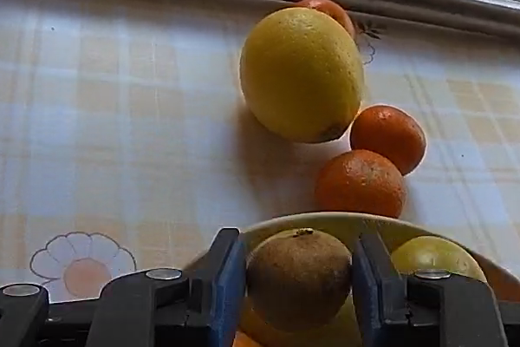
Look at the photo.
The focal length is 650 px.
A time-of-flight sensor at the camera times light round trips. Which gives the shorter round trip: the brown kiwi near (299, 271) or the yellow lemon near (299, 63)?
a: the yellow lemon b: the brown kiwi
b
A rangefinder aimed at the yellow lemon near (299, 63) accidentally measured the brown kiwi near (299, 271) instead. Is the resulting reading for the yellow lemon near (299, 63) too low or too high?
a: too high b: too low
b
